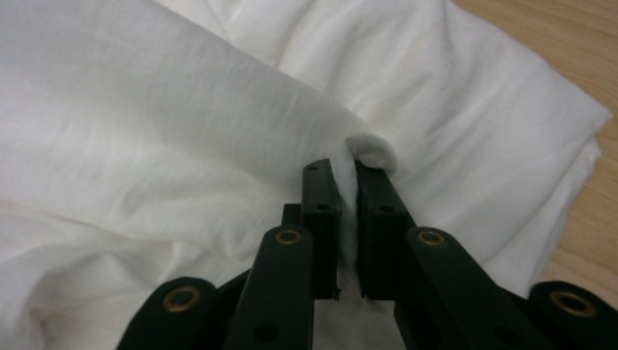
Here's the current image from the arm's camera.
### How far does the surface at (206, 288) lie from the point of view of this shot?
6.0 cm

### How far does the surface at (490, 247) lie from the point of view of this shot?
9.5 cm

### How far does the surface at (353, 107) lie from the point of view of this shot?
13.0 cm

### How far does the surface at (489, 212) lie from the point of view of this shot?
9.8 cm

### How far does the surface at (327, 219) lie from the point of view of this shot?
7.7 cm

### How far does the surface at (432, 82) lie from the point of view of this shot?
12.6 cm

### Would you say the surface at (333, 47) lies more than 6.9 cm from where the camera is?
yes

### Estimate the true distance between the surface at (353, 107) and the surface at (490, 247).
7.1 cm

